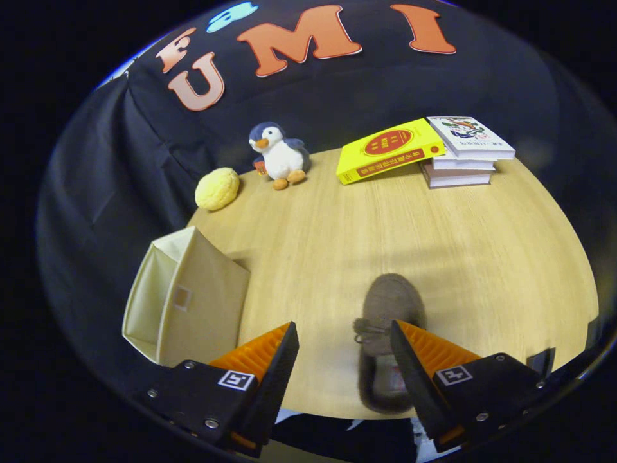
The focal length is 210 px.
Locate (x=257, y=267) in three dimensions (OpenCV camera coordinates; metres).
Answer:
(-0.114, 0.090, 0.451)

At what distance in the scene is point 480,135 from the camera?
330 mm

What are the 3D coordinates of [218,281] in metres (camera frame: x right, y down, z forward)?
(-0.164, 0.100, 0.346)

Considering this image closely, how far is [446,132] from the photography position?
0.377 metres

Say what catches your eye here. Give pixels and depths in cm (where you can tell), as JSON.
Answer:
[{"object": "yellow sponge-like ball", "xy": [217, 188], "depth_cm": 63.6}, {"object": "wooden table", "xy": [436, 244], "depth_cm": 31.9}, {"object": "plush penguin", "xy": [277, 155], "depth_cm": 56.4}, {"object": "beige fabric storage box", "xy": [192, 299], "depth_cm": 27.9}, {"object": "brown lace-up shoe", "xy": [388, 308]}, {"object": "yellow book", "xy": [386, 150], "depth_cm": 43.2}]

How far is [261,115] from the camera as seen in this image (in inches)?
27.09

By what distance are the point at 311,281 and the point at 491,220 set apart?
378 mm

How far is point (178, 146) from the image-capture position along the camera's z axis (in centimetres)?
90.8

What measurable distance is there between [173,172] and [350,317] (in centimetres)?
118.9

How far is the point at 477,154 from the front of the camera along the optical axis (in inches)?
12.33

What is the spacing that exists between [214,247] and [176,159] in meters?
0.947

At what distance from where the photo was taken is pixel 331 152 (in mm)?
672

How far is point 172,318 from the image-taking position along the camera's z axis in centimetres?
23.1

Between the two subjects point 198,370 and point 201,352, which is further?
point 201,352

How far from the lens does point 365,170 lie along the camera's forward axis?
1.507ft

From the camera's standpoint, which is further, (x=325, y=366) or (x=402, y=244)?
(x=402, y=244)

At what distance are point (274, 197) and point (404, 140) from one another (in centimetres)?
39.0
